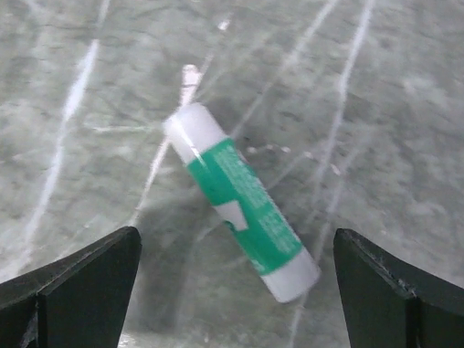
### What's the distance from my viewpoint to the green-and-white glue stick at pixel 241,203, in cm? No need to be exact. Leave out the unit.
14

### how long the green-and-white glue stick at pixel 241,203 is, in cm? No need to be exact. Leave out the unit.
8

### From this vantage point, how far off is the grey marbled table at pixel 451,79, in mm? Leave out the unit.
154

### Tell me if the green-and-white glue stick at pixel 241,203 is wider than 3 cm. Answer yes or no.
no

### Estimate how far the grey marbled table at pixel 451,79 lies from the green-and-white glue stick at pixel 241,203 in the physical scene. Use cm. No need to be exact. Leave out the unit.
10

